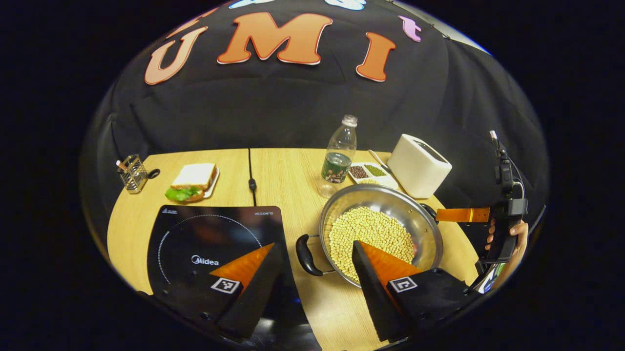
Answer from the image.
Not the length, the width: how wide is the bottle, in inches? Answer in JSON.
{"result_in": 2.1}

